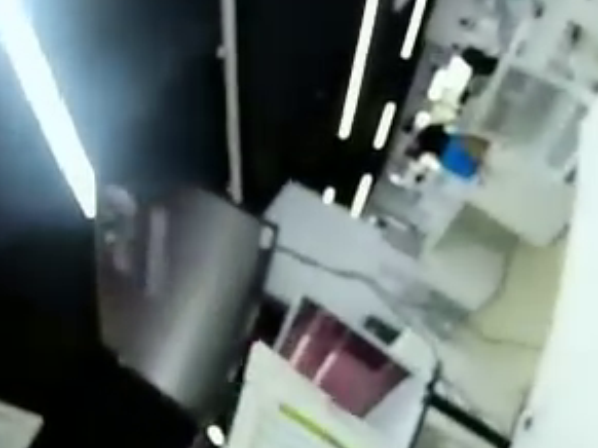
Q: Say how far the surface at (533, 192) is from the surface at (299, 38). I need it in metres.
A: 2.456 metres
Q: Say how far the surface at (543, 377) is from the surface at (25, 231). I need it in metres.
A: 2.381 metres
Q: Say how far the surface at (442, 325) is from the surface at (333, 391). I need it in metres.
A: 3.415 metres
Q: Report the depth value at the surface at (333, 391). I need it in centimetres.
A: 76.9 centimetres
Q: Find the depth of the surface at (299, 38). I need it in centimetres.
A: 382.9 centimetres
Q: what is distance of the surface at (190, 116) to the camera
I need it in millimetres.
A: 3068 millimetres
